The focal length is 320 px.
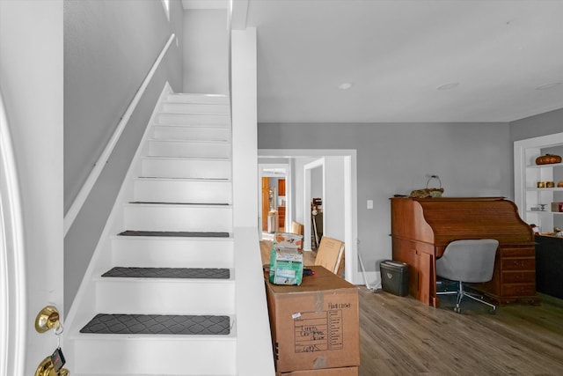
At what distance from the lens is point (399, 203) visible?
14.8ft

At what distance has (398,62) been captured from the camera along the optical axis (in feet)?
8.97

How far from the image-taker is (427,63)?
2744 millimetres

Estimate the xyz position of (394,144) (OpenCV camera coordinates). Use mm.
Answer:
(1730, -660, 4918)

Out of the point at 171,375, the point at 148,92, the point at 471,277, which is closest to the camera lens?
the point at 171,375

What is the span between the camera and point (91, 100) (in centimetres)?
176

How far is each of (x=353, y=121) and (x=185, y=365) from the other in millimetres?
4107

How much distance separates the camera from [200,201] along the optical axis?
2.42 meters

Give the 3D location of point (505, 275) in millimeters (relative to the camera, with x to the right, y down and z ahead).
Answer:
(2653, 1032, 3809)

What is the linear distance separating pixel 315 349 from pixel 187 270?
84 cm

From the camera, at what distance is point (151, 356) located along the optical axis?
1463 mm

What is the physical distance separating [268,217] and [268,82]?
8.10m

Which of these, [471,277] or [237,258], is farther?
[471,277]

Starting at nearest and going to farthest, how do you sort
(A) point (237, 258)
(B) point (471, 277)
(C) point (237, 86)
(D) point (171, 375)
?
(D) point (171, 375)
(A) point (237, 258)
(C) point (237, 86)
(B) point (471, 277)

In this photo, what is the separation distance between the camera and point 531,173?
4.75m

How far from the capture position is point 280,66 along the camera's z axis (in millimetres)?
2816

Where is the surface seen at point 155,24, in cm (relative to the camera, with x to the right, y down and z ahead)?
(-124, -160, 315)

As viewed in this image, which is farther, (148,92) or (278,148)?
(278,148)

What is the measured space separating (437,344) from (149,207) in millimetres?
2617

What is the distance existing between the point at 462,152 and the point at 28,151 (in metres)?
5.46

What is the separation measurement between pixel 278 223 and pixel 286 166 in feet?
10.2

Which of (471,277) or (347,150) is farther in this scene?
(347,150)

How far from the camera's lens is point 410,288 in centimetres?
417
